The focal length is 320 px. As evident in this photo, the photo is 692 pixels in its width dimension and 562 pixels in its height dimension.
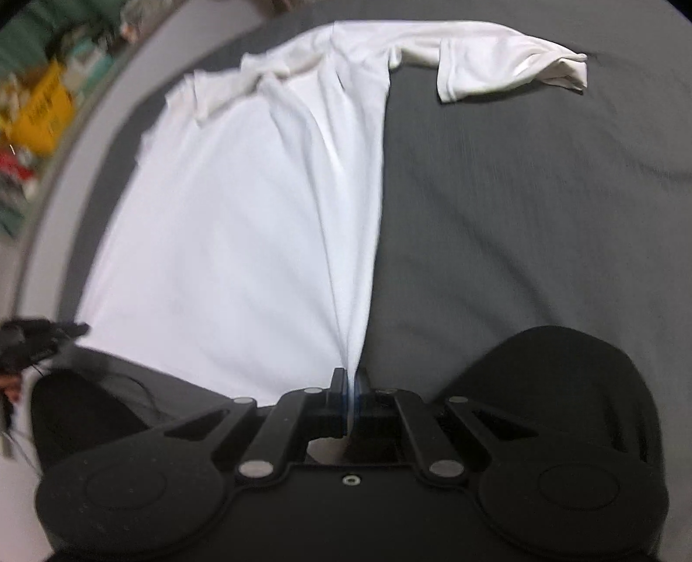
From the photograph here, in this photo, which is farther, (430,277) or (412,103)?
(412,103)

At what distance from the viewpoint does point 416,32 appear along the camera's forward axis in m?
0.317

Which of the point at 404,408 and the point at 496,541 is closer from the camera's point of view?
the point at 496,541

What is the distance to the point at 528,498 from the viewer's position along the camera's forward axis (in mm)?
40

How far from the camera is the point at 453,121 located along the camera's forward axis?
0.899 feet

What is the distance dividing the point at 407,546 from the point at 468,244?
223 millimetres

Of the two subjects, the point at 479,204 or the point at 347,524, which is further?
the point at 479,204

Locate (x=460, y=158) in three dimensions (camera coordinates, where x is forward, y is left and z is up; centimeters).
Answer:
(25.9, -10.0, 10.9)

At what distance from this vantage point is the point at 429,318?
0.216m

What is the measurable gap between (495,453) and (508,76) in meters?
0.324

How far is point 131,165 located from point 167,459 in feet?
2.449

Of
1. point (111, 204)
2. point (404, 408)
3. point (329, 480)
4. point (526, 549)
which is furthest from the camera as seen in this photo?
point (111, 204)

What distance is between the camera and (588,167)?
0.204m

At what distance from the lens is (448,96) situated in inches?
10.86

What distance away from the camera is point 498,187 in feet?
0.778

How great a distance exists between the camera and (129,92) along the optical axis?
744 mm

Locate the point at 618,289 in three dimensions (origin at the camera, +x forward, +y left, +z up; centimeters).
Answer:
(17.2, -19.5, -0.3)

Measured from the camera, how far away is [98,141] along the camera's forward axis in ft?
2.251

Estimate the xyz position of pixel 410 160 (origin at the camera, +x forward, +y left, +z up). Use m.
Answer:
(0.274, -0.057, 0.110)

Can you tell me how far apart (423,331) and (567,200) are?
0.524ft

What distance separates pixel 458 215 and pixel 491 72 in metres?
0.170

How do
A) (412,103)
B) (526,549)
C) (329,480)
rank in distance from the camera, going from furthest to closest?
(412,103), (329,480), (526,549)

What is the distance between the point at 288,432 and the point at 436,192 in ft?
0.766
